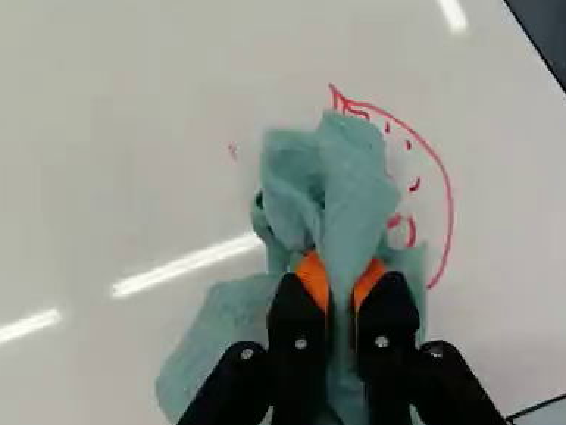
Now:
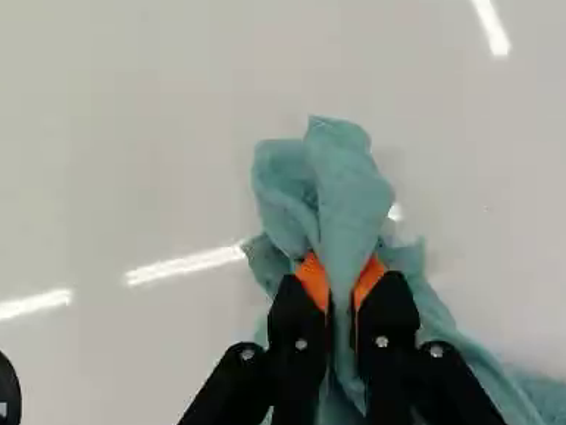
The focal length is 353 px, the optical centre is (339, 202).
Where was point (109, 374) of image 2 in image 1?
[14, 281]
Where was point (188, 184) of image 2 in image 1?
[75, 113]
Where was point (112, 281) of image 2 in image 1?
[12, 204]
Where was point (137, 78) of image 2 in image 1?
[27, 31]
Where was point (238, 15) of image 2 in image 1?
out of view
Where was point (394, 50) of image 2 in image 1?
out of view
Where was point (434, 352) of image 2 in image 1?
on the gripper
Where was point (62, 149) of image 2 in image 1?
out of view
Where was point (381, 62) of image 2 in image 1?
out of view
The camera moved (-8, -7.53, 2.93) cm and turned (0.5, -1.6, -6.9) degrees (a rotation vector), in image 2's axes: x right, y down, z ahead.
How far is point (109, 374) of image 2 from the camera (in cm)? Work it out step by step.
Match in image 1: (14, 281)
Lens distortion: too large to triangulate
Estimated depth ≈ 21.3 cm
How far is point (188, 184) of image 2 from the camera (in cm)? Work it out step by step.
Match in image 1: (75, 113)
Lens distortion: small
Without the rotation = (75, 113) rotated by (-0.5, 1.6, 6.9) degrees = (103, 88)
Parallax in y = 88 − 184 = -96 px
Pixels from centre = 88 − 202 = -114 px
Depth = (focal length × move down − pixels from centre × move ahead) ÷ parallax = (353 × (-7.53) − (-114) × 2.93) ÷ (-96) = (-2658.09 − (-334.02)) ÷ (-96) = -2324.07 ÷ (-96) = 24.2 cm
